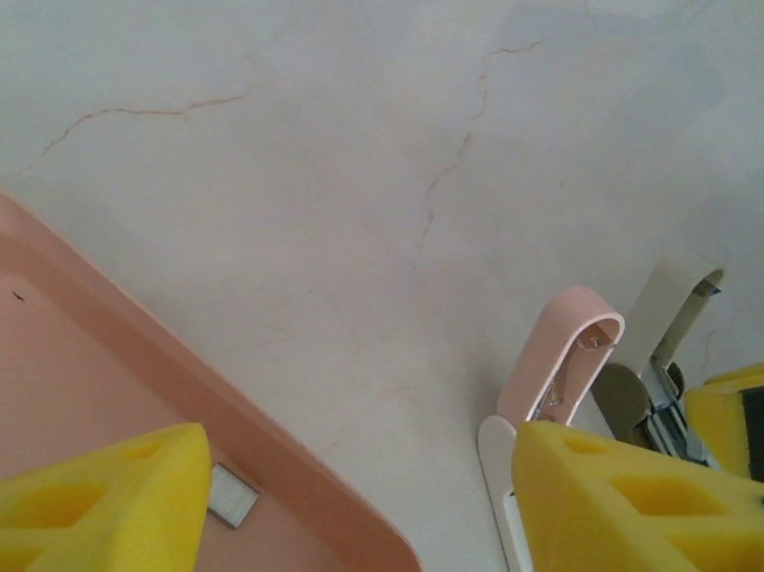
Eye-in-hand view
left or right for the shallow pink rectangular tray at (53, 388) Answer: Hmm, left.
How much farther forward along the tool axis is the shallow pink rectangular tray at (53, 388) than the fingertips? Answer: I'd say 57 mm.
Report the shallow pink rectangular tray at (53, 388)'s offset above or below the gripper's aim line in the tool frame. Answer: It's 35 mm down.
